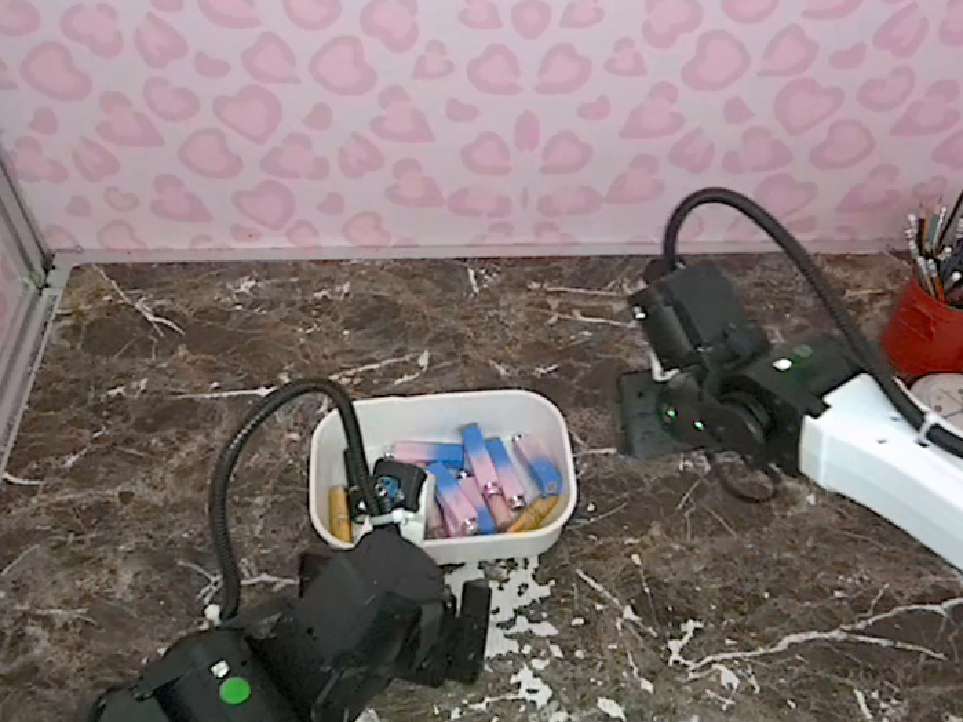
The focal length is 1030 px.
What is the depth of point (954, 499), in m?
0.528
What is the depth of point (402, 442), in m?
1.054
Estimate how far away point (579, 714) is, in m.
0.884
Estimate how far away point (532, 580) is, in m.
0.968
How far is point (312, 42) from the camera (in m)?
1.067
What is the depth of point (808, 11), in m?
1.041
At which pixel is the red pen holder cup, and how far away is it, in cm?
(925, 335), 105.5 cm
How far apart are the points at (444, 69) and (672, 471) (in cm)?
48.3
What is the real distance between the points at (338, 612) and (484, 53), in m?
0.684
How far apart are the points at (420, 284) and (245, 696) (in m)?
0.723
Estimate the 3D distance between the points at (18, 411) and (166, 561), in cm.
27.1
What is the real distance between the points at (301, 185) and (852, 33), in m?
0.624
